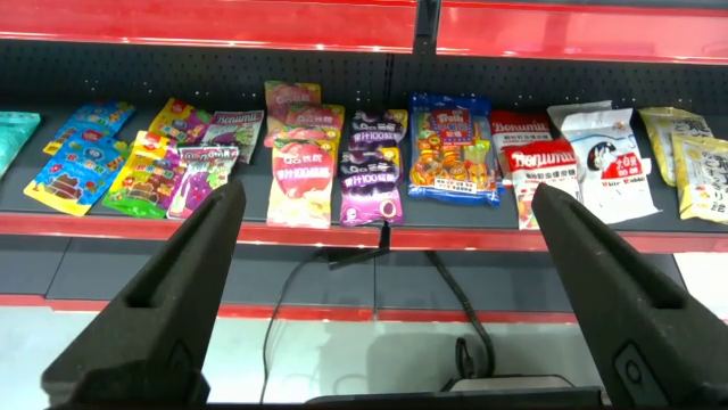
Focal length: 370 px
If I drew a straight line from the spot at pixel x=648, y=199 to the spot at pixel x=514, y=73, how long would it be?
Options: 199 mm | 336 mm
=> 336 mm
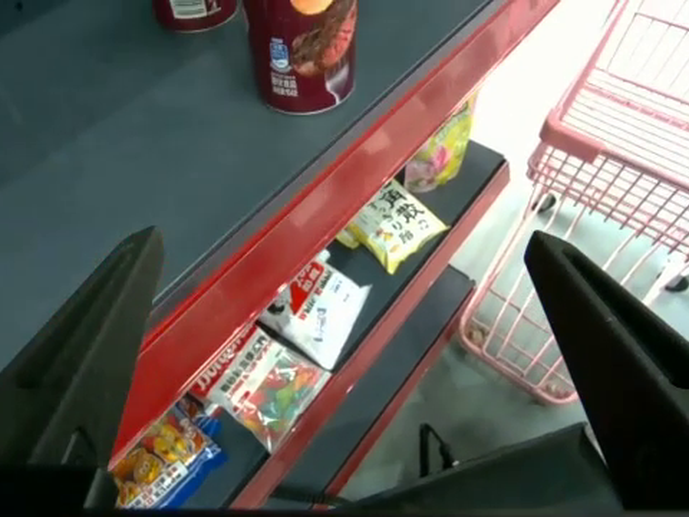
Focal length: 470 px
If I drew a straight line from the spot at pixel x=91, y=336 to the spot at pixel x=327, y=395, how long would it be?
Options: 576 mm | 353 mm | 940 mm
=> 576 mm
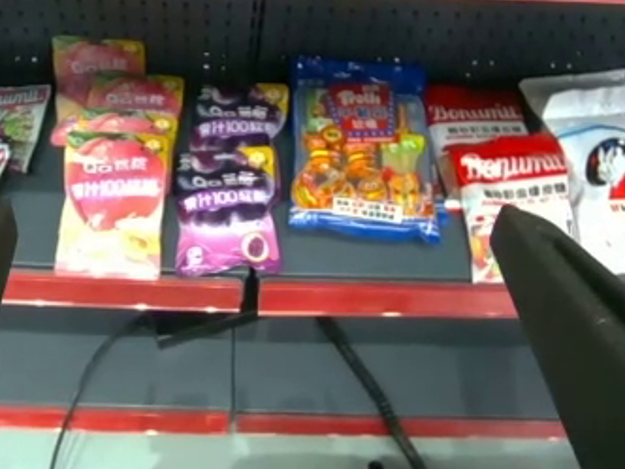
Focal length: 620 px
If I drew a straight line from the spot at pixel x=452, y=57 to the spot at pixel x=279, y=460, how long would it be?
Options: 685 mm | 1350 mm
=> 685 mm
